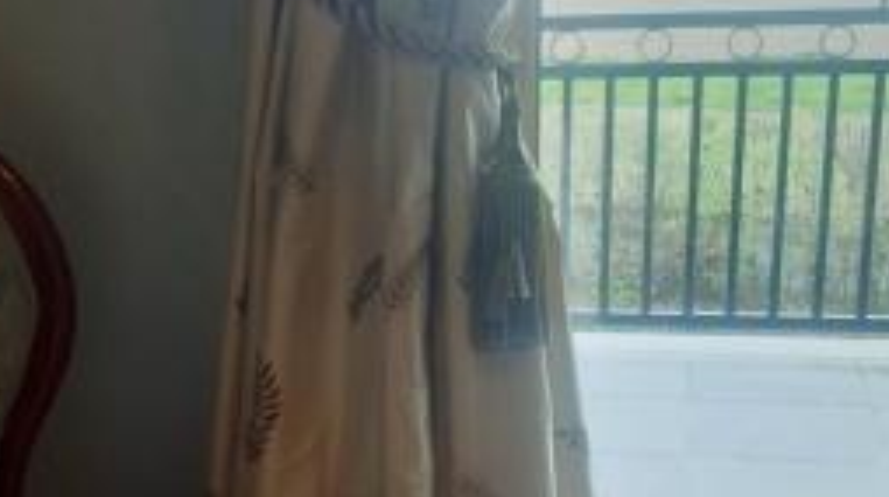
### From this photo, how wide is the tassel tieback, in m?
The physical width of the tassel tieback comes out to 0.06 m.

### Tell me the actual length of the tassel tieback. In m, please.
In real life, the tassel tieback is about 0.25 m long.

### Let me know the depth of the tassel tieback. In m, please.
In this image, the depth of the tassel tieback is roughly 1.50 m.

